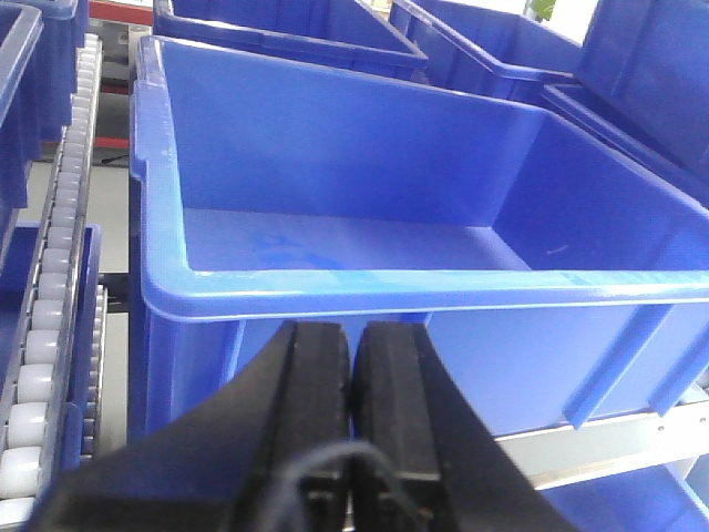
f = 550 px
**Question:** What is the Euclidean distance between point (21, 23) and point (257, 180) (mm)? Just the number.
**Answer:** 244

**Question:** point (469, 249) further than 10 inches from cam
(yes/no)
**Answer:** Yes.

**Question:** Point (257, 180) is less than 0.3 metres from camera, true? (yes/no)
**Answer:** No.

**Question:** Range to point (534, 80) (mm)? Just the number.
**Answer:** 812

